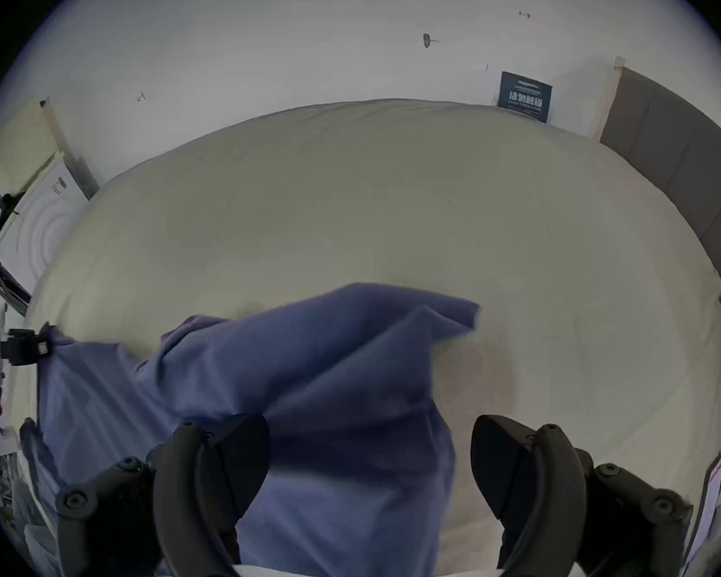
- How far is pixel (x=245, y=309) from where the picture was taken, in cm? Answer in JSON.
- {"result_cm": 17.6}
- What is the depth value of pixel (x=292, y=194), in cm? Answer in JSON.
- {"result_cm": 25.8}
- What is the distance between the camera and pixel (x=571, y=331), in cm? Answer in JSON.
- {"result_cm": 13.3}
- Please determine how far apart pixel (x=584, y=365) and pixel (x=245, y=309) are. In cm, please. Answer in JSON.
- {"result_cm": 25.5}
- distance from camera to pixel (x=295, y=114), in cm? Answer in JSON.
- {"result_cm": 51.7}
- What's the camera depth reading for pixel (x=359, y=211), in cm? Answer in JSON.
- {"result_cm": 22.5}
